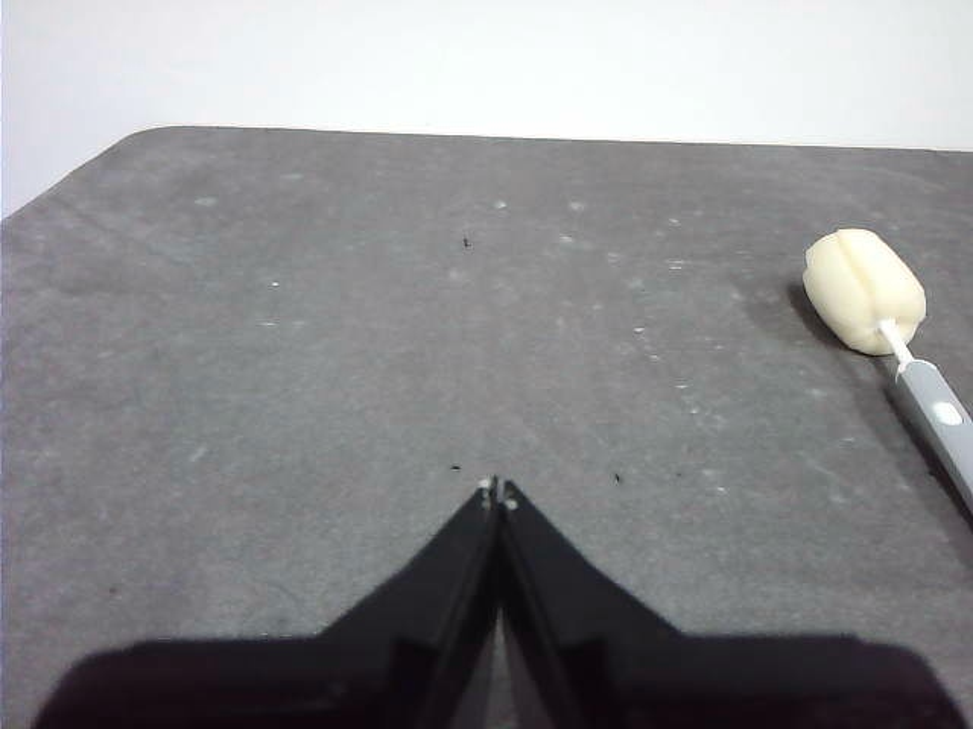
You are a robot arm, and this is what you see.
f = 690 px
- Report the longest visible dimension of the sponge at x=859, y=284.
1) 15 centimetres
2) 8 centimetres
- 2)
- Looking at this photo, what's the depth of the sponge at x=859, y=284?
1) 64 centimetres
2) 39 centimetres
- 2)
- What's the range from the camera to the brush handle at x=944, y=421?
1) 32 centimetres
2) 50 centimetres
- 1)
